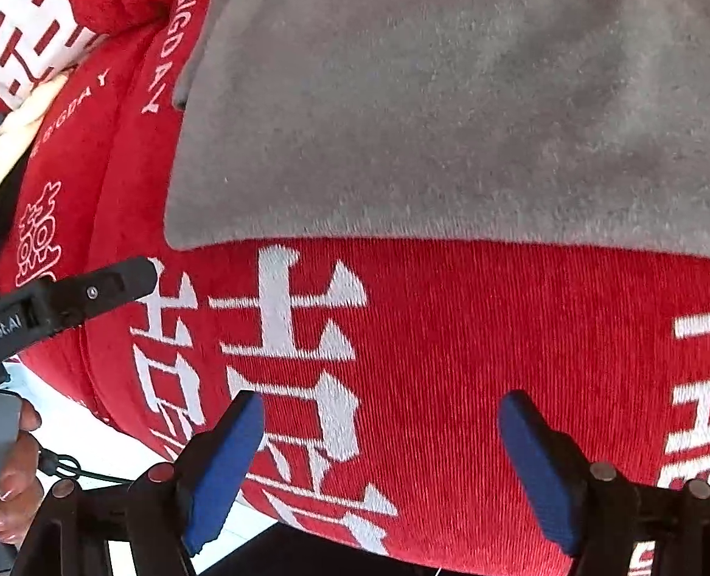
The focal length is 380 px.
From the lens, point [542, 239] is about 4.9 inches away.
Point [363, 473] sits 6.9 inches from the camera.
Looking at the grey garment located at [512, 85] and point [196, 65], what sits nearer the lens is the grey garment located at [512, 85].
